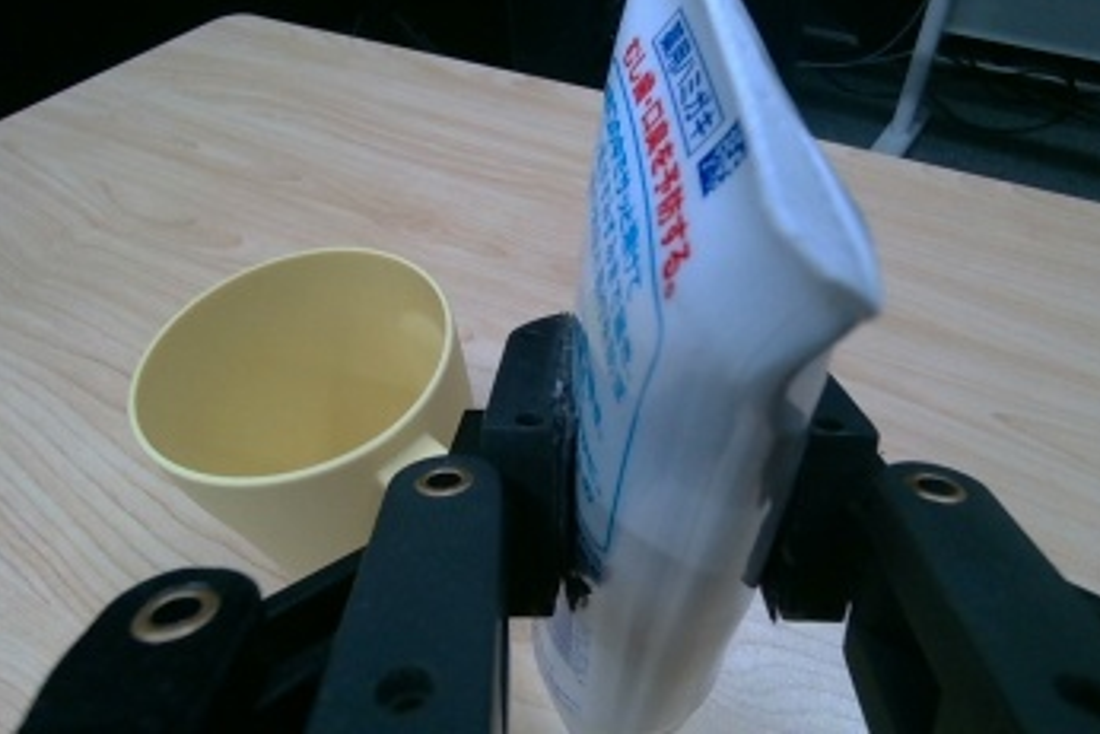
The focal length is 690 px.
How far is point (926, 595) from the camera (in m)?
0.061
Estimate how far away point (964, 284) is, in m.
0.330
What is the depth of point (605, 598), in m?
0.083
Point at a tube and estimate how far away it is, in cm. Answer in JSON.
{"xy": [701, 290], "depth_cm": 6.1}
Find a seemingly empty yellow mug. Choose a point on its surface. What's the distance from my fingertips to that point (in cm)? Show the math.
Where the fingertips would meet: pixel (647, 392), depth ≈ 11.2 cm
Seemingly empty yellow mug: pixel (303, 401), depth ≈ 23.8 cm
Forward = object depth − fingertip depth = 23.8 − 11.2 = 12.6 cm
Right of the fingertips ≈ -10.9 cm
Down from the fingertips ≈ 1.1 cm
Straight-line distance = √(forward² + right² + down²) = √(12.6² + (-10.9)² + 1.1²) = 16.7 cm
